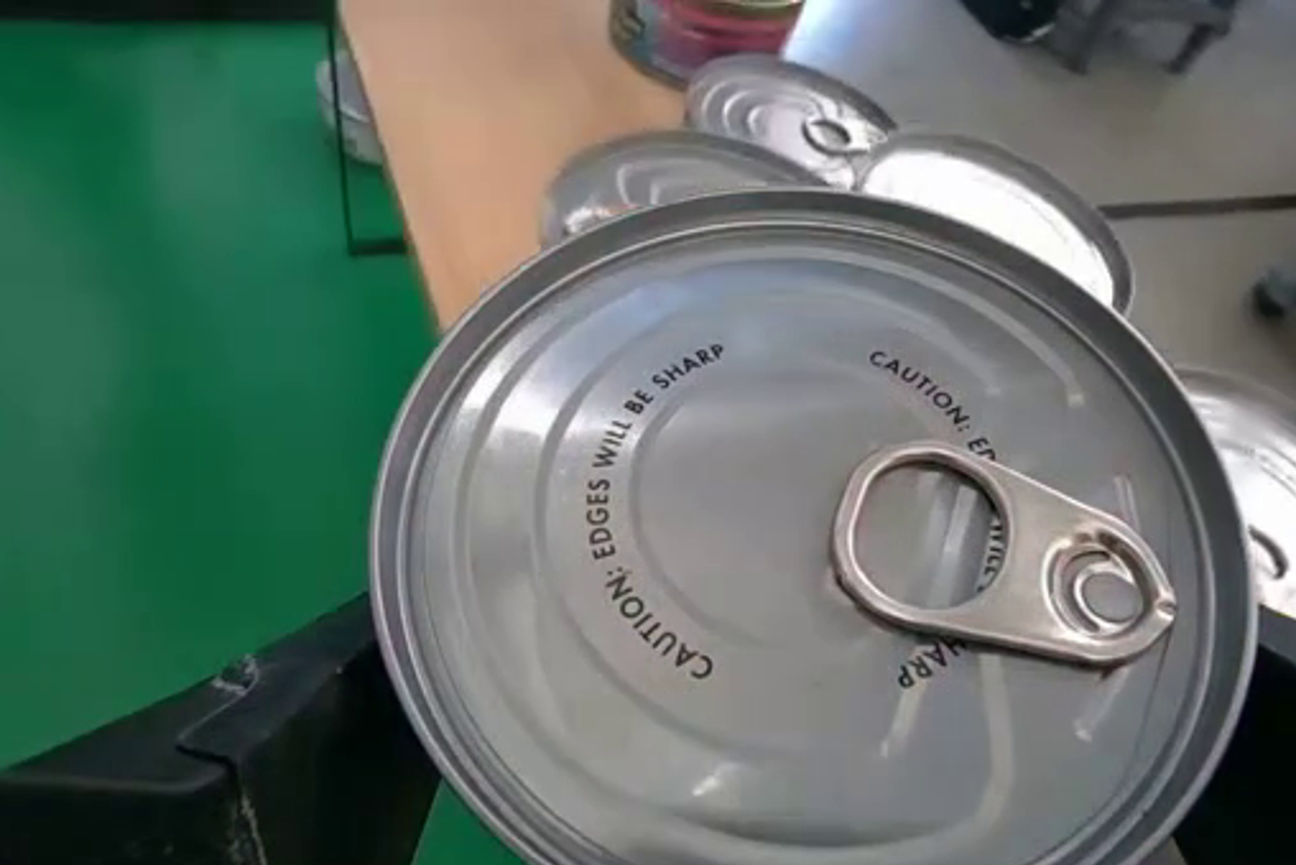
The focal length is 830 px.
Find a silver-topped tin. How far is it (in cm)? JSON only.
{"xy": [776, 537], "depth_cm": 8.5}
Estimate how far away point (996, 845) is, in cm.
6.8
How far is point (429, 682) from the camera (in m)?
0.074
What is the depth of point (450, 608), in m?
0.077
